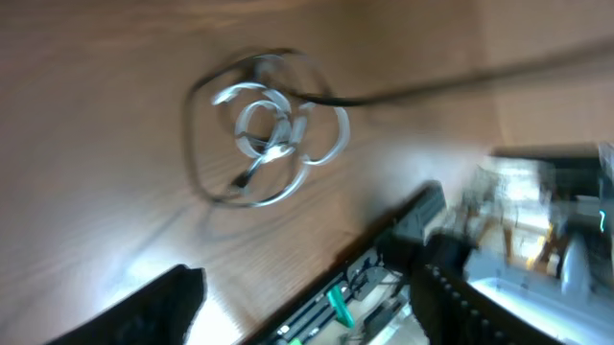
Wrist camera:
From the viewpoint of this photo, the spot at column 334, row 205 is 498 mm away.
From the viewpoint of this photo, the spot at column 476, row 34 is 748 mm away.
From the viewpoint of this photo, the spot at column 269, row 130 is 424 mm away.
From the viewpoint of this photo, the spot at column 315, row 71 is 468 mm away.
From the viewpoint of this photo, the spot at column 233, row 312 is 402 mm away.
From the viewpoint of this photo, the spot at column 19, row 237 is 278 mm away.
